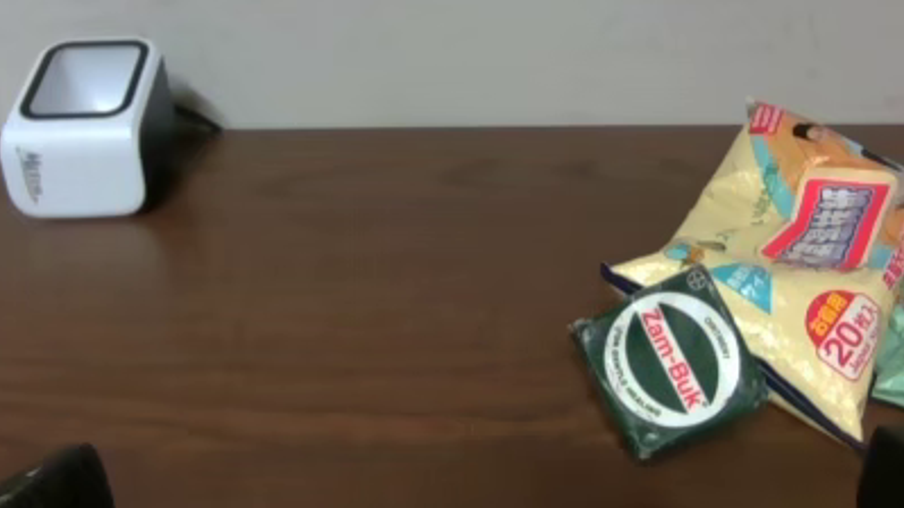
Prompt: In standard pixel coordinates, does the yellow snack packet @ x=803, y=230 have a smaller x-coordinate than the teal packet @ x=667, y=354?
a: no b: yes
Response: a

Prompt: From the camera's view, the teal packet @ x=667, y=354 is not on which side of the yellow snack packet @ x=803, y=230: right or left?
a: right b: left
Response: a

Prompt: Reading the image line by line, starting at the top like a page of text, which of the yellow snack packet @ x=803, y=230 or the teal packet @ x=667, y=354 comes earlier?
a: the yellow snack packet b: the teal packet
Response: a

